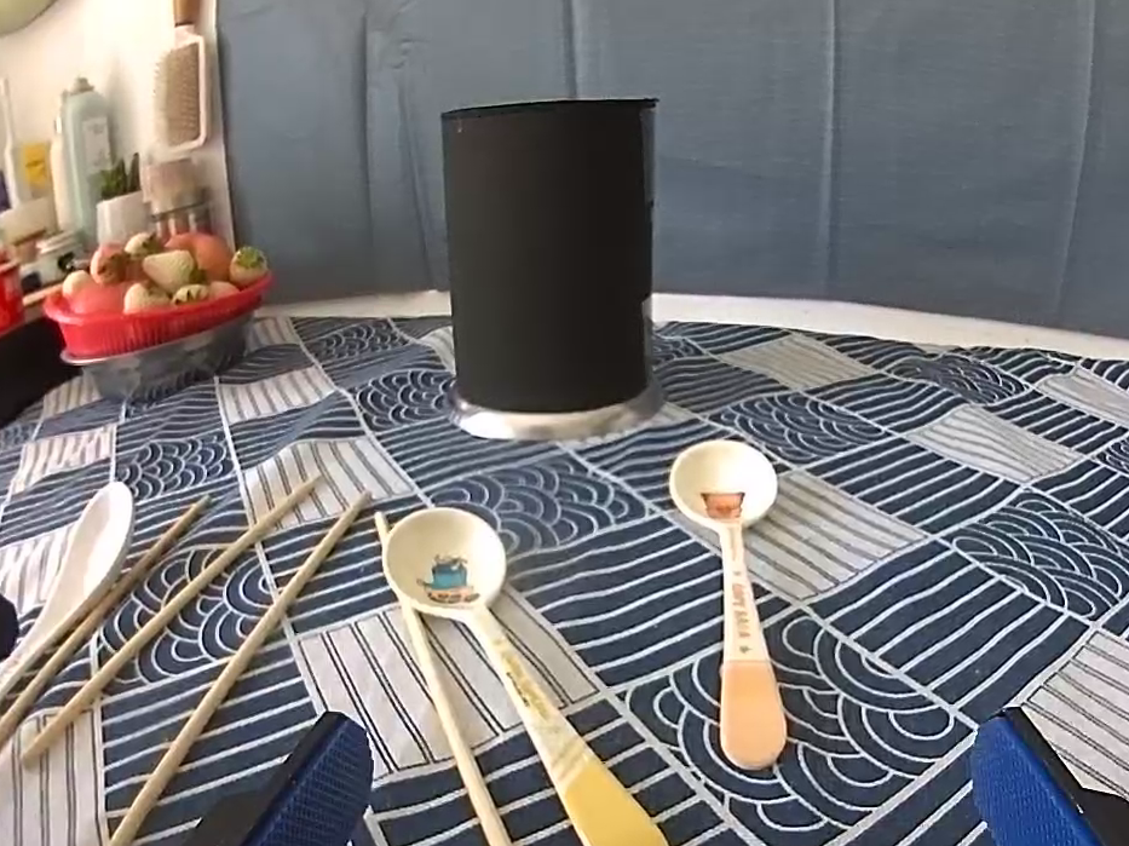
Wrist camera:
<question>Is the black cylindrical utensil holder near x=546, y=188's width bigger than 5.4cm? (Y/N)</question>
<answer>Y.</answer>
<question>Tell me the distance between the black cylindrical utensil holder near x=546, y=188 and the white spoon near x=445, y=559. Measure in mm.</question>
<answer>171mm or so.</answer>
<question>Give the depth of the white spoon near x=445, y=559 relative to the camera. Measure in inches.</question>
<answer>About 10.0in.</answer>
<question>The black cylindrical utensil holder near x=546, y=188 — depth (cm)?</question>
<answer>Roughly 30.8cm from the viewpoint.</answer>
